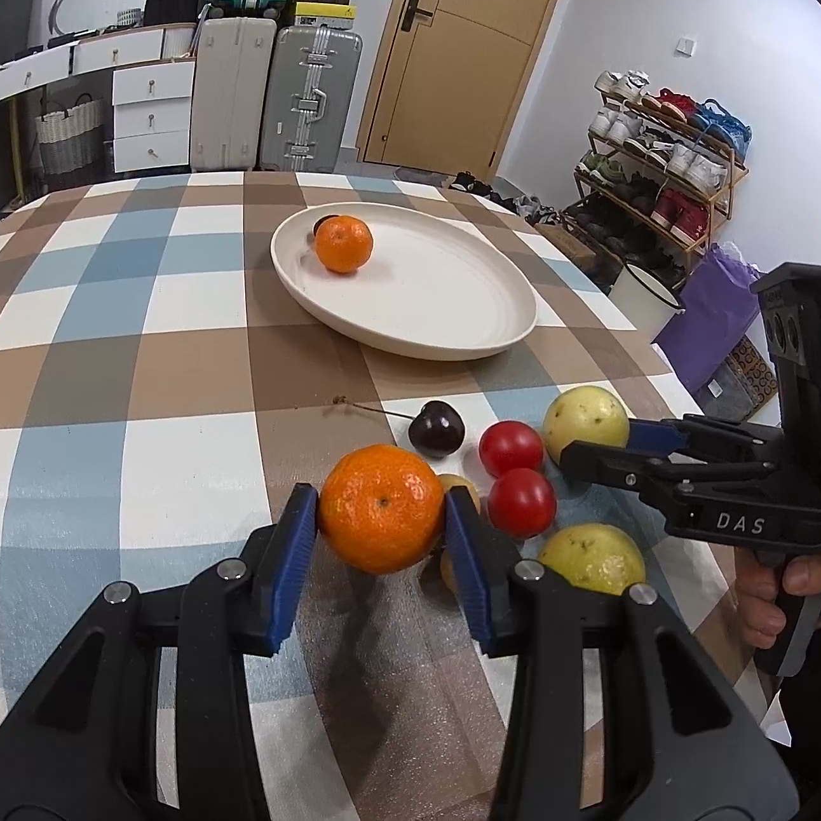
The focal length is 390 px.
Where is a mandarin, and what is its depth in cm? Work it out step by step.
Location: (344, 244)
Edges: (313, 245), (373, 245)
Apparent size = 373 - 313 = 60 px
Real size ≈ 5.2 cm
Depth = focal length × real size / apparent size = 390 × 5.2 / 60 = 33.8 cm
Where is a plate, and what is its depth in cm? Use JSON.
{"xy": [455, 313], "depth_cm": 34.5}
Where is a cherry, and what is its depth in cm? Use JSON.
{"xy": [436, 429], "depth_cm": 22.6}
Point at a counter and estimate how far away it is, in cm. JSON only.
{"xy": [74, 377], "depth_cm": 20.6}
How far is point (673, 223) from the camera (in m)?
1.269
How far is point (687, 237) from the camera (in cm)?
121.7
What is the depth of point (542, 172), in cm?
225.0
